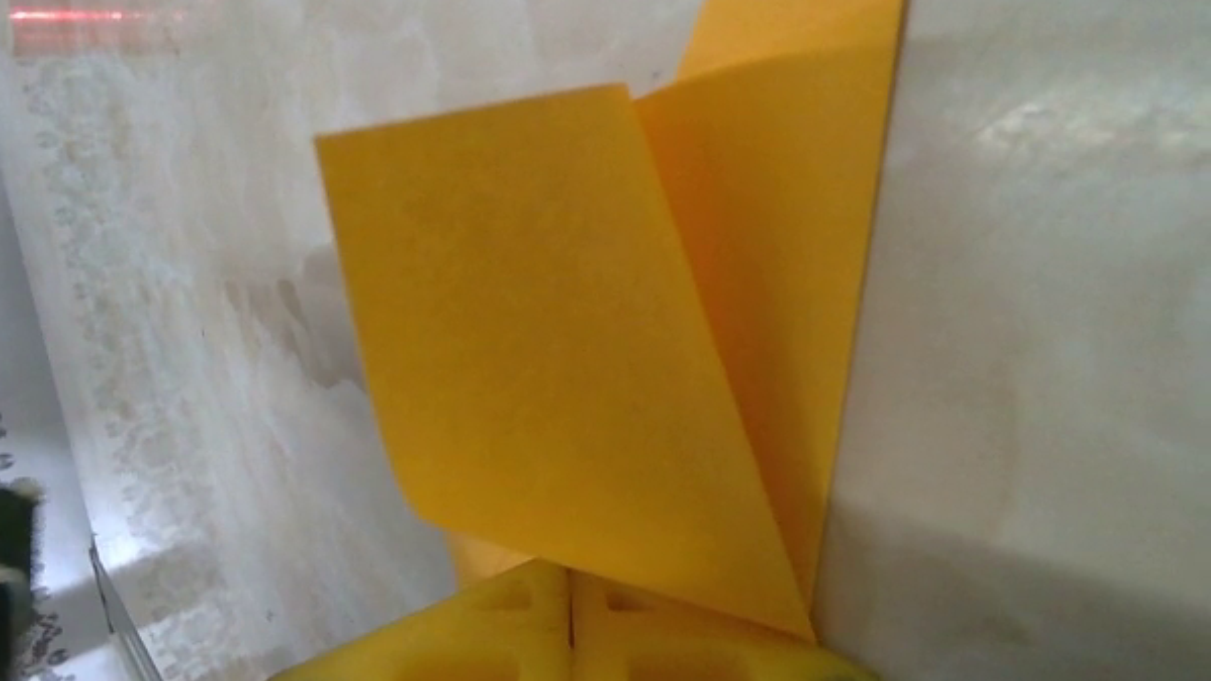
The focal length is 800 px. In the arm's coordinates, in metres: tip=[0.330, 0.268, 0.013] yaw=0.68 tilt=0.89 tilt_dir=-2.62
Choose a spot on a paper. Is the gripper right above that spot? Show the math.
Paper: at (565, 354)
Where the gripper would land: (596, 586)
Gap right in the picture ~ 0.012 m (measured parallel to the ground, though from here the point appears left of the landing spot)
Gap up in the picture ~ 0.038 m
Picture right, in the arm's axes = (cos(yaw), sin(yaw)) = (cos(0.68), sin(0.68)) = (0.778, 0.629)
Picture up, in the arm's axes = (-sin(yaw), cos(yaw)) = (-0.629, 0.778)
Move = gap right * picture right + gap up * picture up = 0.012 * (0.778, 0.629) + 0.038 * (-0.629, 0.778) = (-0.015, 0.037) m
New position = tip + move = (0.330, 0.268) + (-0.015, 0.037) = (0.315, 0.305) m
Distance to move = sqrt((-0.015)**2 + 0.037**2) = 0.040 m
Lined up (within 0.02 m)? 0.040 >= 0.02, so no
